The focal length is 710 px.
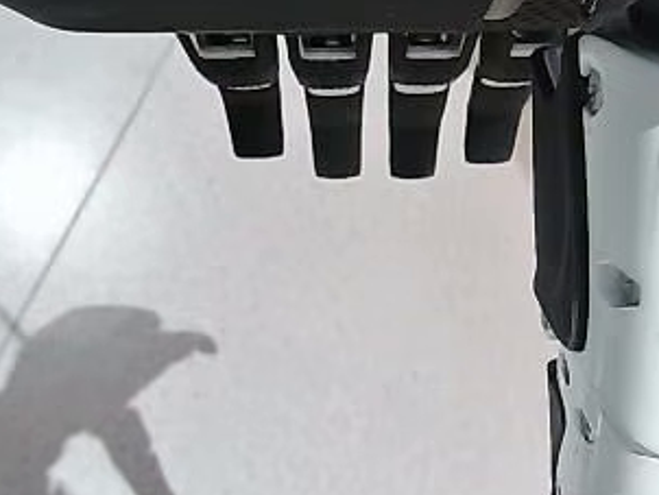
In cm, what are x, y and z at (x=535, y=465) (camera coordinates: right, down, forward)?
(18.6, 19.6, 63.4)

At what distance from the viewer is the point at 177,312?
57.9 centimetres

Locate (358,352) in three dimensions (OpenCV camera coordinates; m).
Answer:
(0.026, 0.091, 0.619)

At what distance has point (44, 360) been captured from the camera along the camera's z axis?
53.6 centimetres

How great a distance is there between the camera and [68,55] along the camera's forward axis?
24.70 inches

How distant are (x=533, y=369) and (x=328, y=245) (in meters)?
0.230

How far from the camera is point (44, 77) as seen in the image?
0.612m

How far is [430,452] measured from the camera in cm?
60.7

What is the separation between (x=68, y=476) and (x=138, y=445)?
0.049 meters

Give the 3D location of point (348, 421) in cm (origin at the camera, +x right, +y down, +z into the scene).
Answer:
(1.6, 14.4, 59.4)

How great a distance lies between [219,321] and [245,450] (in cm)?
10.3

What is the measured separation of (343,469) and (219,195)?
25.4 centimetres

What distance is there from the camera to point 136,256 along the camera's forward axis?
1.918 feet

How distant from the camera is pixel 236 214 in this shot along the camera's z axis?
627 mm

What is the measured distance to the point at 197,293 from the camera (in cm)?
59.0

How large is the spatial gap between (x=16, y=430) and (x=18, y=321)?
0.253ft

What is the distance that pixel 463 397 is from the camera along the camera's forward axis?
63.5cm
